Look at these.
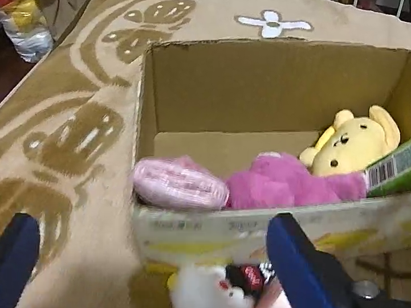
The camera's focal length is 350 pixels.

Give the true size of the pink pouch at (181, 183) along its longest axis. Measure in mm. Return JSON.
{"answer_mm": 42}
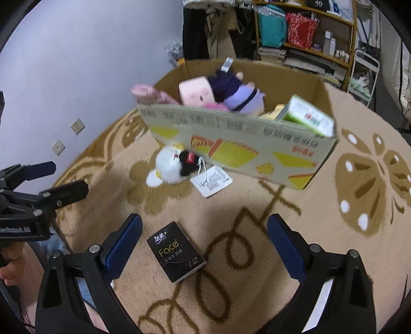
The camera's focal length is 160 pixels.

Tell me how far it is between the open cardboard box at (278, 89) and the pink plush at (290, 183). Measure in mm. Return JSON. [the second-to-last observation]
{"answer_mm": 102}
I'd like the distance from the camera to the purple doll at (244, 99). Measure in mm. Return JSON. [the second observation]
{"answer_mm": 227}
